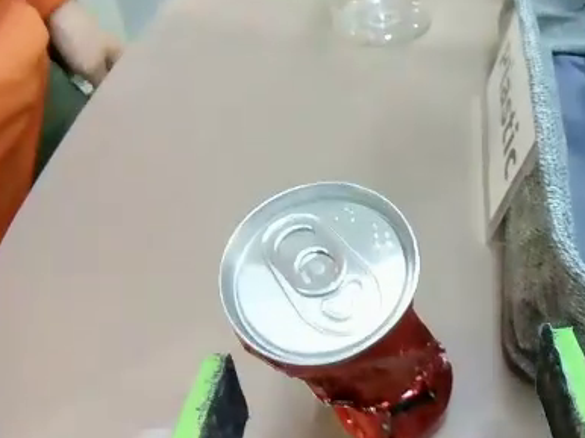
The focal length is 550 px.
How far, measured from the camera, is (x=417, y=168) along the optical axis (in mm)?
311

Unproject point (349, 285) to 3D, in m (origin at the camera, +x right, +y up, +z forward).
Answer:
(0.014, -0.016, 0.131)

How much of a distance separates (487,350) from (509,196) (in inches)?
3.00

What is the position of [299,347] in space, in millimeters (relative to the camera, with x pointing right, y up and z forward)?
(1, -30, 125)

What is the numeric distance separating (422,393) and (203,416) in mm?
106

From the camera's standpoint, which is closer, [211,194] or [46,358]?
[46,358]

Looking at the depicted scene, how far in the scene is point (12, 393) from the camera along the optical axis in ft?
0.838

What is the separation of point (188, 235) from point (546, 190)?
0.642 ft

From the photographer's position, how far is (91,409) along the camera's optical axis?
24.5cm

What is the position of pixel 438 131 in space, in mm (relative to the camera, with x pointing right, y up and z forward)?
(90, 55, 328)

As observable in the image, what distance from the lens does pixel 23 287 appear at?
0.298 meters

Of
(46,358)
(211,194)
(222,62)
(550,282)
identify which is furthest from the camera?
(222,62)

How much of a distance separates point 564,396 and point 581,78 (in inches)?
11.62

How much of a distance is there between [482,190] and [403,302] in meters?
0.190

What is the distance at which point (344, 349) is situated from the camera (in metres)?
0.123

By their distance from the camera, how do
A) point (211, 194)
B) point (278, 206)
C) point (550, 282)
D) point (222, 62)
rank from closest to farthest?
1. point (278, 206)
2. point (550, 282)
3. point (211, 194)
4. point (222, 62)

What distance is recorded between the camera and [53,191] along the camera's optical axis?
34.6cm

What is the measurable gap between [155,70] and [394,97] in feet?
0.626

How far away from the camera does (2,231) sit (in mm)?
392

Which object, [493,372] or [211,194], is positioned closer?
[493,372]

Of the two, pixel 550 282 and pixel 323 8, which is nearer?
pixel 550 282

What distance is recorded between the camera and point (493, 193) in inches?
10.94

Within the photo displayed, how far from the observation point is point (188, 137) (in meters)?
0.357
